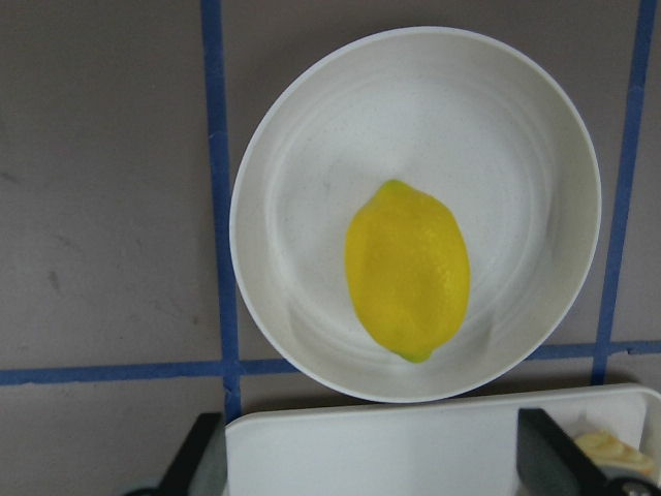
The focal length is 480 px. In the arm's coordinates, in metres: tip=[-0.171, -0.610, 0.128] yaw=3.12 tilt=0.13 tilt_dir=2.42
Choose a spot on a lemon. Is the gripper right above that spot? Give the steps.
Lemon: pixel (407, 268)
Going straight down, the gripper lands at: (332, 307)
Error right in the image ≈ 0.032 m
Error up in the image ≈ 0.033 m
Image right, in the arm's axes = (cos(yaw), sin(yaw)) = (cos(3.12), sin(3.12)) = (-1.000, 0.022)
Image up, in the arm's axes = (-sin(yaw), cos(yaw)) = (-0.022, -1.000)
Move = error right × image right + error up × image up = 0.032 × (-1.000, 0.022) + 0.033 × (-0.022, -1.000) = (-0.033, -0.032) m
Goal = tip + move = (-0.171, -0.610) + (-0.033, -0.032) = (-0.204, -0.642) m
Distance to move = √((-0.033)² + (-0.032)²) = 0.046 m
Lined up (within 0.02 m)? 0.046 ≥ 0.02, so no
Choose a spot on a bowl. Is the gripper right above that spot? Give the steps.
Bowl: pixel (446, 111)
Going straight down, the gripper lands at: (332, 307)
Error right in the image ≈ 0.064 m
Error up in the image ≈ 0.107 m
Image right, in the arm's axes = (cos(yaw), sin(yaw)) = (cos(3.12), sin(3.12)) = (-1.000, 0.022)
Image up, in the arm's axes = (-sin(yaw), cos(yaw)) = (-0.022, -1.000)
Move = error right × image right + error up × image up = 0.064 × (-1.000, 0.022) + 0.107 × (-0.022, -1.000) = (-0.066, -0.106) m
Goal = tip + move = (-0.171, -0.610) + (-0.066, -0.106) = (-0.237, -0.716) m
Distance to move = √((-0.066)² + (-0.106)²) = 0.125 m
Lined up (within 0.02 m)? 0.125 ≥ 0.02, so no
